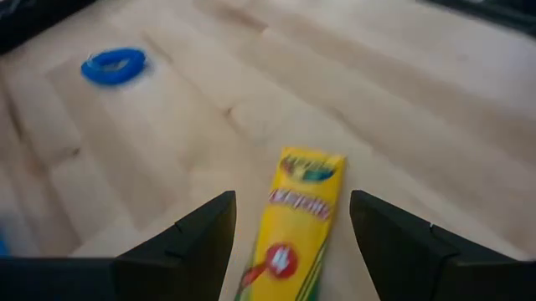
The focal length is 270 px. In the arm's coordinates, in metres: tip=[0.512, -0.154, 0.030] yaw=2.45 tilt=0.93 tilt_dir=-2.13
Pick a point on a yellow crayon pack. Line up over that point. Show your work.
Yellow crayon pack: pixel (280, 277)
Where the gripper would land: (300, 216)
Offset right in the image ≈ -0.010 m
Offset up in the image ≈ -0.027 m
Image right, in the arm's axes = (cos(yaw), sin(yaw)) = (cos(2.45), sin(2.45)) = (-0.770, 0.638)
Image up, in the arm's axes = (-sin(yaw), cos(yaw)) = (-0.638, -0.770)
Move = offset right × image right + offset up × image up = -0.010 × (-0.770, 0.638) + (-0.027) × (-0.638, -0.770) = (0.025, 0.014) m
Goal = tip + move = (0.512, -0.154) + (0.025, 0.014) = (0.537, -0.140) m
Length of the move = √(0.025² + 0.014²) = 0.029 m
Lined up to begin with (within 0.02 m)? 0.029 ≥ 0.02, so no
